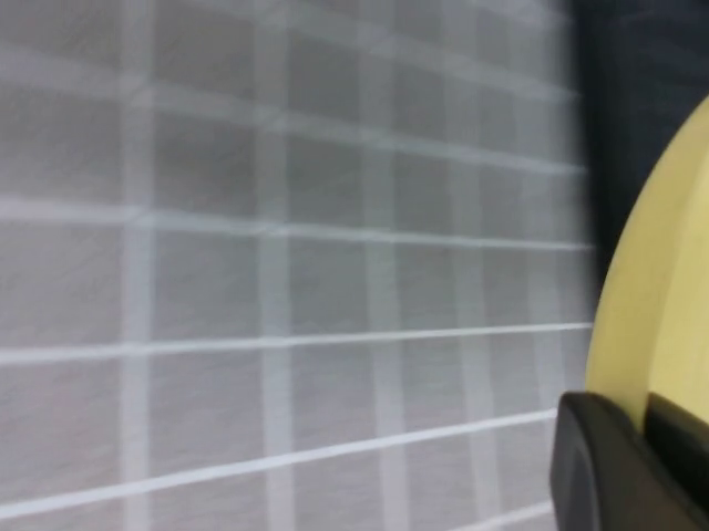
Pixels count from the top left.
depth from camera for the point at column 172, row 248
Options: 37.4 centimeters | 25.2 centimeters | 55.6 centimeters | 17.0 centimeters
25.2 centimeters
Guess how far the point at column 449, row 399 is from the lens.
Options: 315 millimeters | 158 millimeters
315 millimeters
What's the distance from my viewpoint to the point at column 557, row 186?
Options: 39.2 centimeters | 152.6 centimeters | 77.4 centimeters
39.2 centimeters
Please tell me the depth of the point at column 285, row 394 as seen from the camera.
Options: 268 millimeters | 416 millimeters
268 millimeters
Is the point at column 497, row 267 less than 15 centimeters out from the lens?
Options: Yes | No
No
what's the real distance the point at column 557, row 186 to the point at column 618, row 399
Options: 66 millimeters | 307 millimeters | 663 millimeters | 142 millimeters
307 millimeters
